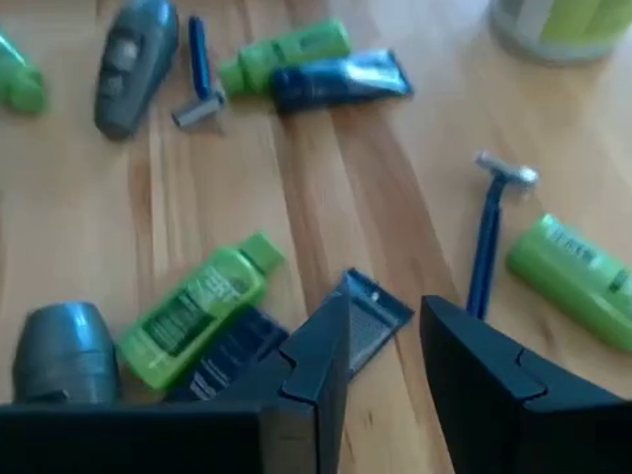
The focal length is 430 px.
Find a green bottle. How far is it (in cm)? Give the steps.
Location: (581, 278)
Endpoints: (584, 325), (626, 268)
Apparent size = √((626 − 584)² + (325 − 268)²) = 71 px
Physical size ≈ 3.7 cm
Depth = focal length × physical size ÷ apparent size = 430 × 3.7 ÷ 71 = 22.4 cm
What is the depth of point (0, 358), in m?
0.237
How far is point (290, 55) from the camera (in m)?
0.303
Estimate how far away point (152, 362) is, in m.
0.212
